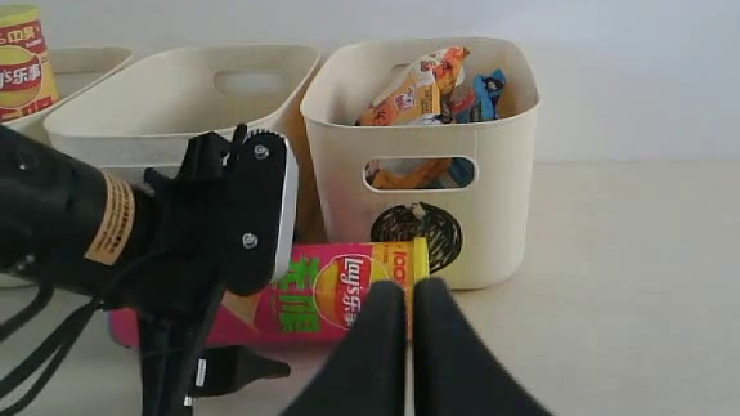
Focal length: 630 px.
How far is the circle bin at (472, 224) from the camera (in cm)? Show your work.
True size ≈ 15.8 cm
Opposite edges: (314, 163), (532, 163)
Apparent size = 532 - 314 = 218 px
Distance = focal length * true size / apparent size = 630 * 15.8 / 218 = 45.7 cm
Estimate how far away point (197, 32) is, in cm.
65.4
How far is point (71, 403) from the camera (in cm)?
40.4
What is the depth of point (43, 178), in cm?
24.8
